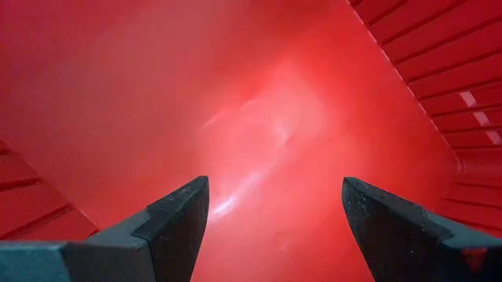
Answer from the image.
jaw tips to the bin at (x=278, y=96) forward along the approach axis	16.0 cm
Hand cam up/down from the tool axis for the bin	Up
L/R of the bin w.r.t. gripper	Right
